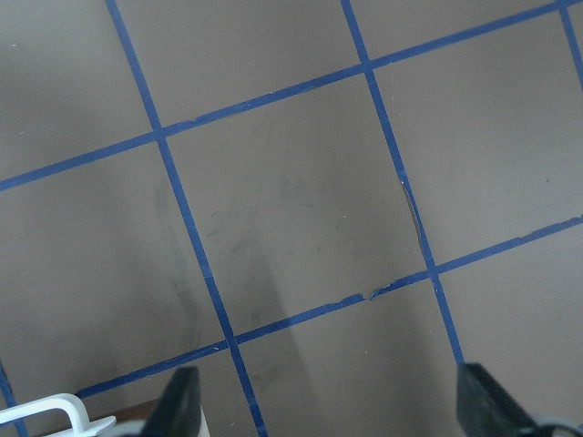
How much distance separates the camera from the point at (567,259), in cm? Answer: 48.6
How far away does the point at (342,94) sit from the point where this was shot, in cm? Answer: 46.2
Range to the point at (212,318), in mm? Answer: 462
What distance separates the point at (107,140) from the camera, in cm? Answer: 44.7
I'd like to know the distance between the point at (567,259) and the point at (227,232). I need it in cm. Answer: 39.1
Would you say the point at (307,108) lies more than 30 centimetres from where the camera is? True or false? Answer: True
